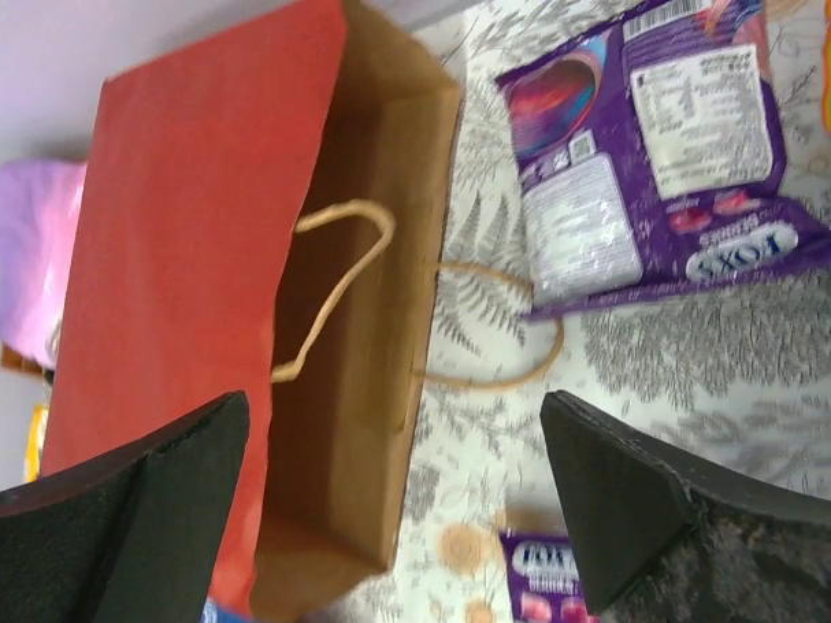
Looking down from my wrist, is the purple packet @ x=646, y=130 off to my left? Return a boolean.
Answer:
False
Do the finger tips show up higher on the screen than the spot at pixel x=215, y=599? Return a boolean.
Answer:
True.
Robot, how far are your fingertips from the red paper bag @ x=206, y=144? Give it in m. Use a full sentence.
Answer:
The gap between the jaw tips and the red paper bag @ x=206, y=144 is about 0.223 m.
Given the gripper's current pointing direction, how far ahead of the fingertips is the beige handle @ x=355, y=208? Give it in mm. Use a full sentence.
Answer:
The forward distance from the fingertips along the gripper's axis to the beige handle @ x=355, y=208 is 115 mm.
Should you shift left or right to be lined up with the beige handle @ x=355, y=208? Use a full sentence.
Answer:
Relative to the gripper, the beige handle @ x=355, y=208 is on the left.
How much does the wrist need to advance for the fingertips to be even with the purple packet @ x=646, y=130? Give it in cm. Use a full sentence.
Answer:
The gripper's remaining advance to be level with the purple packet @ x=646, y=130 is 14.7 cm.
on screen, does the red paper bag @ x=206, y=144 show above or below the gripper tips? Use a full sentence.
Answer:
The red paper bag @ x=206, y=144 appears above the gripper tips in the shot.
